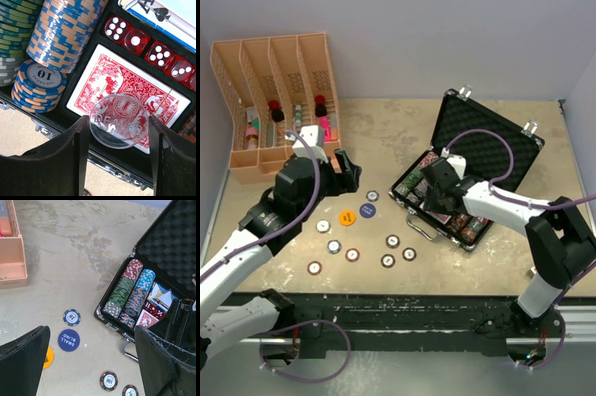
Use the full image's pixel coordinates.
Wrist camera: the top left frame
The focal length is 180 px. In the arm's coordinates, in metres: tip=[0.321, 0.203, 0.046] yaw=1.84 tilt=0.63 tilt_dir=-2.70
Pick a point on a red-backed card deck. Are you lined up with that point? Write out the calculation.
Red-backed card deck: at (108, 77)
Going straight down, the gripper lands at: (119, 119)
Error right in the image ≈ -0.009 m
Error up in the image ≈ 0.034 m
Image right, in the arm's axes = (cos(yaw), sin(yaw)) = (cos(1.84), sin(1.84)) = (-0.266, 0.964)
Image up, in the arm's axes = (-sin(yaw), cos(yaw)) = (-0.964, -0.266)
Move = error right × image right + error up × image up = -0.009 × (-0.266, 0.964) + 0.034 × (-0.964, -0.266) = (-0.030, -0.018) m
Target = tip + move = (0.321, 0.203) + (-0.030, -0.018) = (0.291, 0.185) m
Distance to move = √((-0.030)² + (-0.018)²) = 0.035 m
Lined up (within 0.02 m)? 0.035 ≥ 0.02, so no
